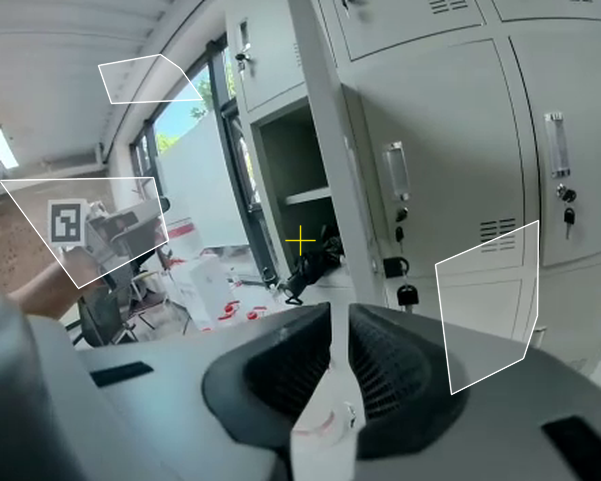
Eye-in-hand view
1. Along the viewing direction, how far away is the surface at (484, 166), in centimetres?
25.6
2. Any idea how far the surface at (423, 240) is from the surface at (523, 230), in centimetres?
20.1
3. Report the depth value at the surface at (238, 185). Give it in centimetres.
166.6
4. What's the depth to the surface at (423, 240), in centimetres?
36.8
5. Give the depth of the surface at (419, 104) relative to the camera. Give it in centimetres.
27.5
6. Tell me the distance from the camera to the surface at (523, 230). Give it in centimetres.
25.3
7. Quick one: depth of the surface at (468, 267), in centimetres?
33.7
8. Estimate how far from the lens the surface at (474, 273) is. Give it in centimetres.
33.6
